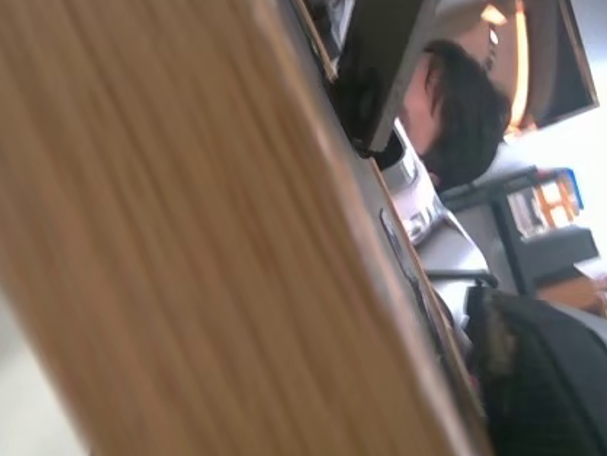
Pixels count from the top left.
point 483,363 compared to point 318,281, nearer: point 318,281
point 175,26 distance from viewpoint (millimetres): 54
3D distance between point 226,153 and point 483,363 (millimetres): 49
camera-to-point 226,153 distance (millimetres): 54
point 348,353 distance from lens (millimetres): 54
